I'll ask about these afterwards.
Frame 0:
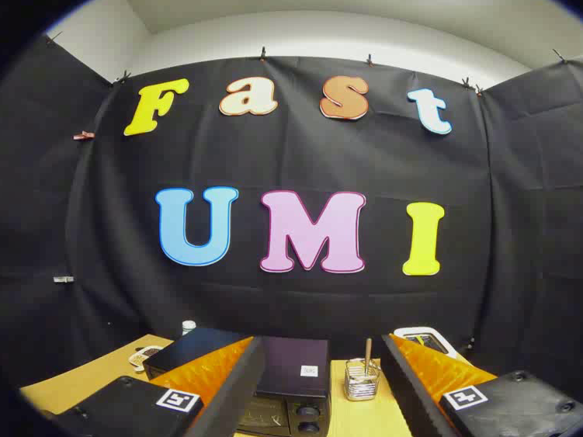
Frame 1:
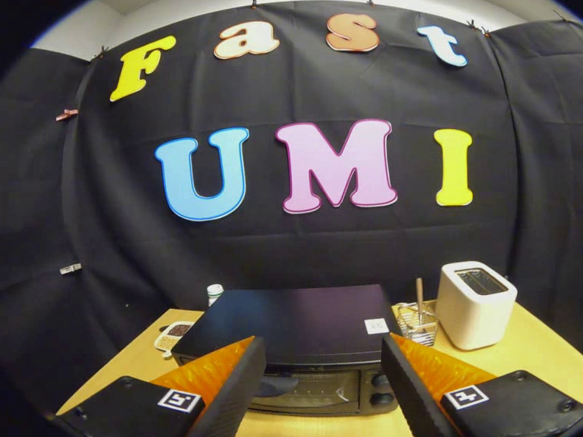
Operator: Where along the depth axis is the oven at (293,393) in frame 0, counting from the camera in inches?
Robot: 11.3 in.
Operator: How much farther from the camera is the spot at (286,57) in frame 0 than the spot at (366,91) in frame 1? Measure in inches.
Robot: 10.3 in.
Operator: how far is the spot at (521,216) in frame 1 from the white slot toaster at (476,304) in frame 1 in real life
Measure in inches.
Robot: 27.9 in.
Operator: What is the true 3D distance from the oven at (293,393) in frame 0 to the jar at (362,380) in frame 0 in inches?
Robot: 11.4 in.
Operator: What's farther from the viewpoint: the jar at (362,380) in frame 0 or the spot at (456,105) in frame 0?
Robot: The spot at (456,105) in frame 0.
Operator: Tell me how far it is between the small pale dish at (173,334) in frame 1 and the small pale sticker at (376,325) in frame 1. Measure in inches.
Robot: 21.5 in.
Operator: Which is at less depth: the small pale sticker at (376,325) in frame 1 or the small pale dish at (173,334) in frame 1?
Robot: The small pale sticker.
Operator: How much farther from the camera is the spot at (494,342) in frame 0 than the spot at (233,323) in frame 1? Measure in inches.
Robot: 12.3 in.
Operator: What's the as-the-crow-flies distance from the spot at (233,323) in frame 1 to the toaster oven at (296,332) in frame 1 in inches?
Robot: 4.4 in.
